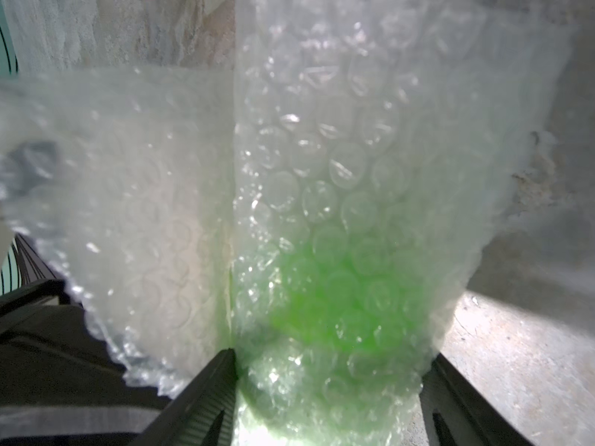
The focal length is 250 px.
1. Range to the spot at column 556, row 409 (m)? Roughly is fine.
0.10 m
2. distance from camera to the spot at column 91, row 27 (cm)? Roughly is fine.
25 cm
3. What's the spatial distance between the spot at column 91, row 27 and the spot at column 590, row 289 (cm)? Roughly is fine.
39 cm
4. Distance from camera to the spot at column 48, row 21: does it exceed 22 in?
no
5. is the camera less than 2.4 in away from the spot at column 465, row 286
no
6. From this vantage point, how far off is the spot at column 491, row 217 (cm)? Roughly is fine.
9 cm
